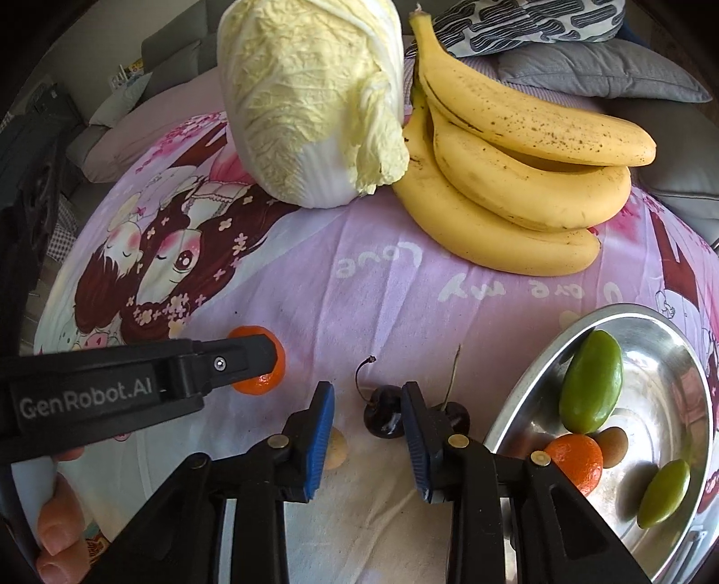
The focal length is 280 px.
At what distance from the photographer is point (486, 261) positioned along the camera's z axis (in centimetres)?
16.2

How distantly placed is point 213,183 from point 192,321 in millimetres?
159

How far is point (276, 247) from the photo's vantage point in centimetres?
19.2

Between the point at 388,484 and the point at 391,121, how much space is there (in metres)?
0.177

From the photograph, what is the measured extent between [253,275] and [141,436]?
160mm

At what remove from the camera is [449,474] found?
0.229 feet

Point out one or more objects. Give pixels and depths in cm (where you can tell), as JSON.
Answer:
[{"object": "cabbage", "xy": [310, 95], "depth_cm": 9.2}, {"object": "bananas", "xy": [517, 180], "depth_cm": 12.0}, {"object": "steel bowl", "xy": [674, 342]}, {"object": "small tan fruit", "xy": [337, 447], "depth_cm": 12.7}, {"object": "dark cherry", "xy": [382, 411], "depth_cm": 13.0}]

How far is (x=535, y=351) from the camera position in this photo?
14.3 cm

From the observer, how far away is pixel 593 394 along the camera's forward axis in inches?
3.91

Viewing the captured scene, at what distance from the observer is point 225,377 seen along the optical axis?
94 millimetres

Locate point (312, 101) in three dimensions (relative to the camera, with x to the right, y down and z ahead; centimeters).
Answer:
(-2.4, -9.7, 9.5)

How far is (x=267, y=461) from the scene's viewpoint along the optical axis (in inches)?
2.61

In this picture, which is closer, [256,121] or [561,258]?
[256,121]

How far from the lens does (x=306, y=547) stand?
4.51 inches

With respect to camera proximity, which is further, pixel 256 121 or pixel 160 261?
pixel 160 261

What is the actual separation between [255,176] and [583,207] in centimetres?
21.3

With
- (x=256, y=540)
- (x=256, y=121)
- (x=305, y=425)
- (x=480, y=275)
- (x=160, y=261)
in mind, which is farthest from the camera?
(x=160, y=261)

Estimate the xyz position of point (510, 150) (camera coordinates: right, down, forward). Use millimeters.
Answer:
(87, -99, 126)
